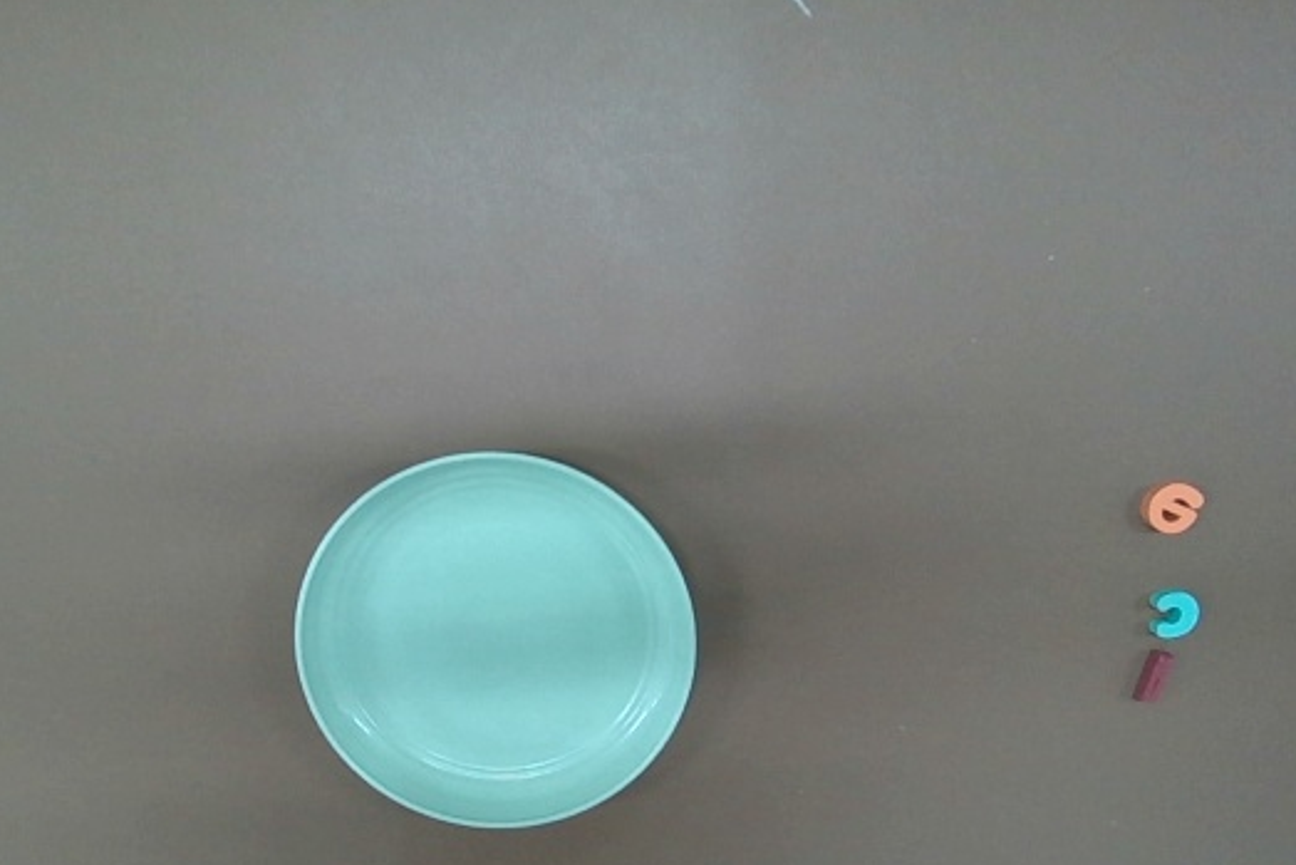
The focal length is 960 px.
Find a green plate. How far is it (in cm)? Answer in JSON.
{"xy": [499, 615], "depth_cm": 48.9}
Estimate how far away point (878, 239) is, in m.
0.45
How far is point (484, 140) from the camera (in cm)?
43.6
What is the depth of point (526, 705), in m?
0.50
